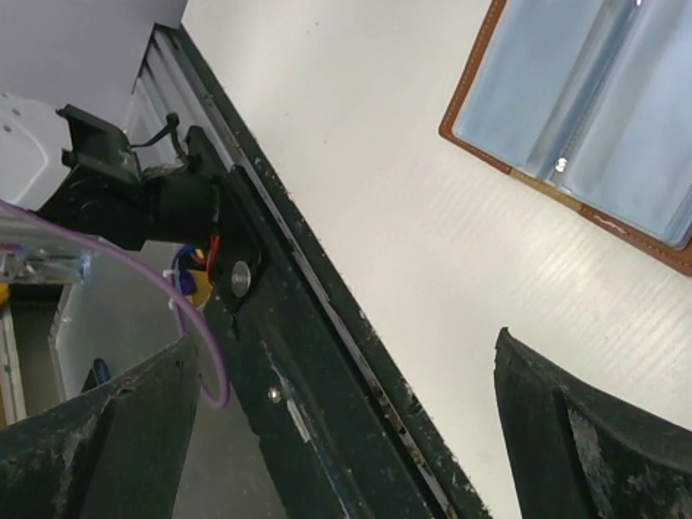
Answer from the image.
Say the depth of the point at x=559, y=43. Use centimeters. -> 25.3 centimeters
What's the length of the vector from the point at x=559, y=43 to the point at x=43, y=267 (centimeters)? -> 75.5 centimeters
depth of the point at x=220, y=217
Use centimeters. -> 50.2 centimeters
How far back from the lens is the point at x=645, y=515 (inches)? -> 2.6 inches
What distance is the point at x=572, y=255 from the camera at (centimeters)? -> 25.4 centimeters
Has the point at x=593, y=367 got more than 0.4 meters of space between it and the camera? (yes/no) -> no
